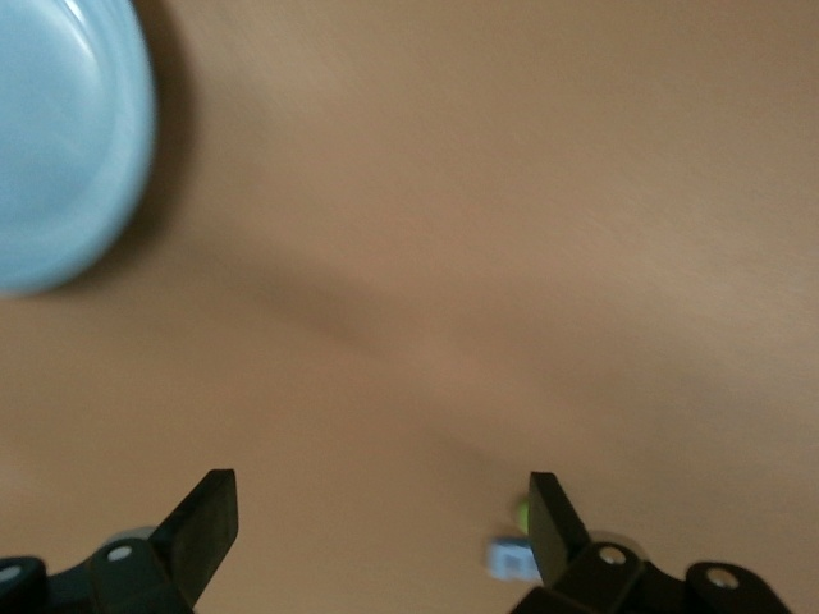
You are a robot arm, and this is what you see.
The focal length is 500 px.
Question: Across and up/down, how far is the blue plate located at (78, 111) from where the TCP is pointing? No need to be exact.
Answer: 16 centimetres left and 15 centimetres up, then it's aligned.

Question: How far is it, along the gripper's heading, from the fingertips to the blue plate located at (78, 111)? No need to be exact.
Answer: Still 9 centimetres.

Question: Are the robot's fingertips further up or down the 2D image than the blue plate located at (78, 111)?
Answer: The robot's fingertips are further down in the 2D image.

